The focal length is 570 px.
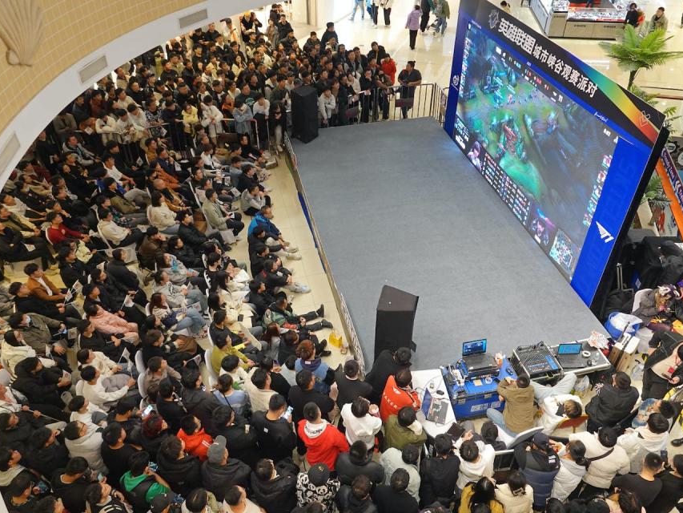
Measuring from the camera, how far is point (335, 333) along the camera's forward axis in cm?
788

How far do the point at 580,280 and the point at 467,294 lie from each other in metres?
1.60

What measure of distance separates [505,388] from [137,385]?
154 inches

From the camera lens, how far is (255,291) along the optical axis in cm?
742

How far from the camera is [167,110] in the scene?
10136 millimetres

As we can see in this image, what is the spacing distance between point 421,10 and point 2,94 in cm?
1450

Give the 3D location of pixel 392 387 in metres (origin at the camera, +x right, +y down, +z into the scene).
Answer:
(0.51, 1.29, 5.58)

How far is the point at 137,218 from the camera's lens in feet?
28.7

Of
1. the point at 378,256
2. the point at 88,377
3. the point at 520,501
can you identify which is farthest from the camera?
the point at 378,256

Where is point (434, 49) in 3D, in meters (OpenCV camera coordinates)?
(2.62, -5.82, 15.93)

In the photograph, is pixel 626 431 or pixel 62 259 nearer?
pixel 626 431

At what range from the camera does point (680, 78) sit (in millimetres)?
13854

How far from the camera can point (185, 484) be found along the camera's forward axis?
490cm

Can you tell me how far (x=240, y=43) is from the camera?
14933 millimetres

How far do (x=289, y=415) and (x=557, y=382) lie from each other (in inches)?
124

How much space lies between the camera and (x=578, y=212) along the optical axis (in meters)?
7.76

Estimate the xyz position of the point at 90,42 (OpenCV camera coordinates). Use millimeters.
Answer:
(-2291, -1953, 5228)

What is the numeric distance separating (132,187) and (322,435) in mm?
5934

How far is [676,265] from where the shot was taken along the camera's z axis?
7.32 m

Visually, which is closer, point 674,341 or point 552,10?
point 674,341

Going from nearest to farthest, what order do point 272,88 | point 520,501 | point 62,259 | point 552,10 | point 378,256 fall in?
point 520,501 → point 62,259 → point 378,256 → point 272,88 → point 552,10

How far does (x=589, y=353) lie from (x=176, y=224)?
6.01 meters

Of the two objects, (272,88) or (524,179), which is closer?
(524,179)
